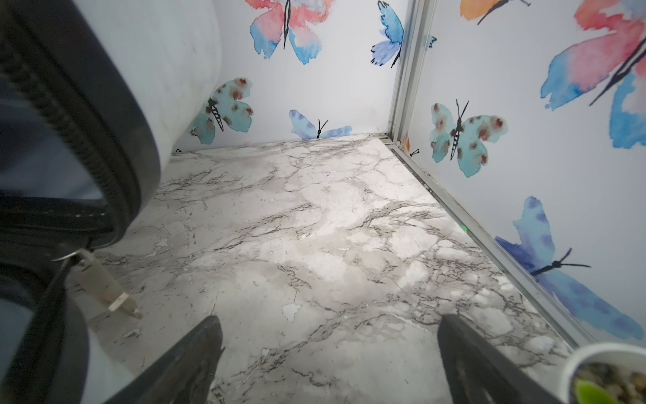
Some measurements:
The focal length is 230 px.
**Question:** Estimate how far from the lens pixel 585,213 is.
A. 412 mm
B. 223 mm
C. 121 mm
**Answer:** B. 223 mm

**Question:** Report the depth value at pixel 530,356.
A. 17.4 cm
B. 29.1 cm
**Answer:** A. 17.4 cm

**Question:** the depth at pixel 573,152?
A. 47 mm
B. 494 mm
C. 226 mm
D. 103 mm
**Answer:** C. 226 mm

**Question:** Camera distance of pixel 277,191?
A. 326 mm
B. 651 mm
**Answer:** A. 326 mm

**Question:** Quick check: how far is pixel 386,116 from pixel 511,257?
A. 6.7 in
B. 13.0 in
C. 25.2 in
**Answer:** B. 13.0 in

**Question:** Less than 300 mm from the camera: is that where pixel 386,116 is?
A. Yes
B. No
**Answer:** B. No

